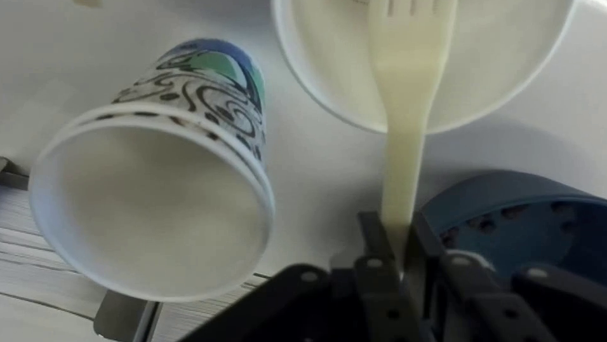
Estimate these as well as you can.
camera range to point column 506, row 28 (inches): 6
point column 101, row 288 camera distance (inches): 11
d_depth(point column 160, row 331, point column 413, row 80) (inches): 6
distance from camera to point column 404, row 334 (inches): 4
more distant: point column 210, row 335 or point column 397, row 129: point column 397, row 129
